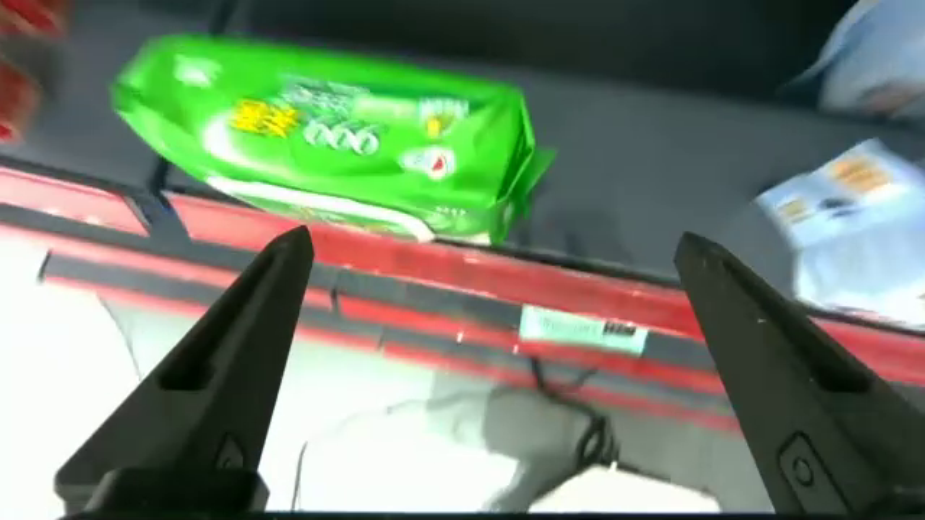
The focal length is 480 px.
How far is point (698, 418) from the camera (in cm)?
110.5
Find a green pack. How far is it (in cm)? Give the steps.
Pixel: (354, 142)
Endpoints: (315, 220), (344, 55)
Size in the image = √((344 − 315)² + (220 − 55)²) = 168 px
Real size ≈ 8.4 cm
Distance = focal length × real size / size in the image = 480 × 8.4 / 168 = 24.0 cm
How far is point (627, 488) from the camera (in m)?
0.92
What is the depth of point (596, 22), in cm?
34.4
